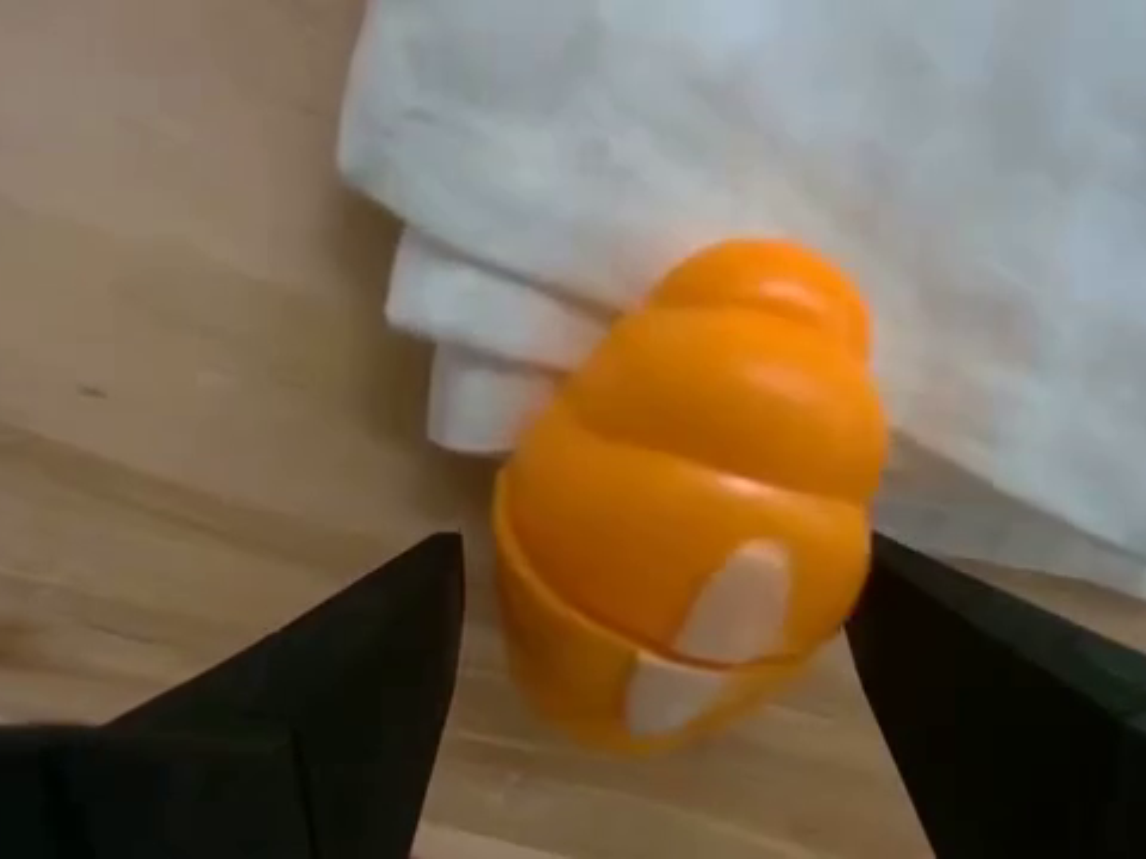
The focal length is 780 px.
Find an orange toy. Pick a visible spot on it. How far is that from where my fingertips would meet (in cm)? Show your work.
Where the fingertips would meet: pixel (663, 562), depth ≈ 10.9 cm
Orange toy: pixel (691, 487), depth ≈ 7.7 cm
Ahead = object depth - fingertip depth = 7.7 - 10.9 = -3.2 cm
Right of the fingertips ≈ 0.0 cm
Down from the fingertips ≈ -1.3 cm
Total distance = sqrt(ahead^2 + right^2 + down^2) = sqrt((-3.2)^2 + 0.0^2 + (-1.3)^2) = 3.5 cm
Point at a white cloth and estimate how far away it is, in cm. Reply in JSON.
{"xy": [956, 218], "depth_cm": 9.3}
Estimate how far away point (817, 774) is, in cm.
13.7
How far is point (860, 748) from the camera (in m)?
0.135
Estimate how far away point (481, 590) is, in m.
0.124
